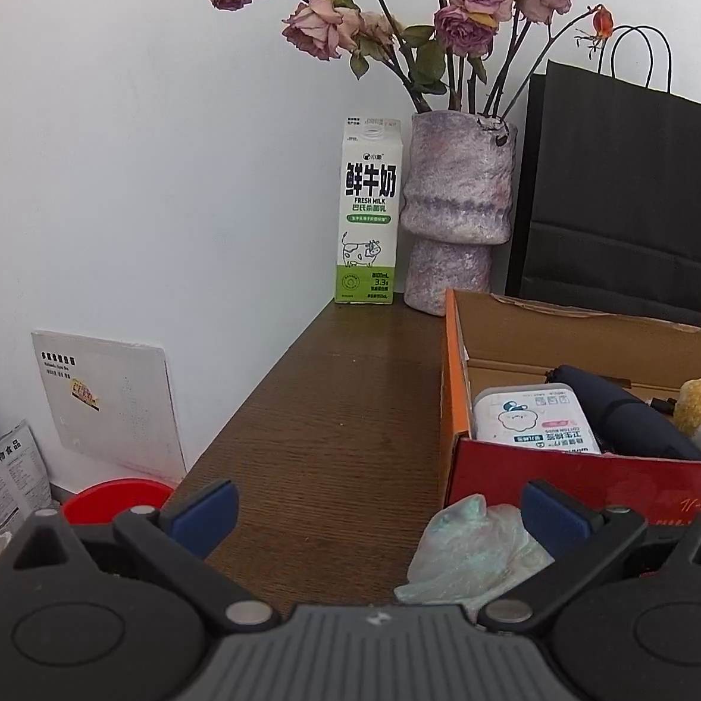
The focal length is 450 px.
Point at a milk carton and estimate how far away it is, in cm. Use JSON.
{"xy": [368, 212], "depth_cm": 49.7}
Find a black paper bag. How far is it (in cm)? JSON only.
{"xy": [622, 201], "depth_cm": 42.7}
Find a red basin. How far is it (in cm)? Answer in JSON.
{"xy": [116, 495], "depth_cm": 82.7}
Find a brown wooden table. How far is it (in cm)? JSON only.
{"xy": [324, 428], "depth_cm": 30.3}
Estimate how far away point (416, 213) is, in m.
0.476
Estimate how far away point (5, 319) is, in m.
0.809
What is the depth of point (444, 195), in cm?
44.7
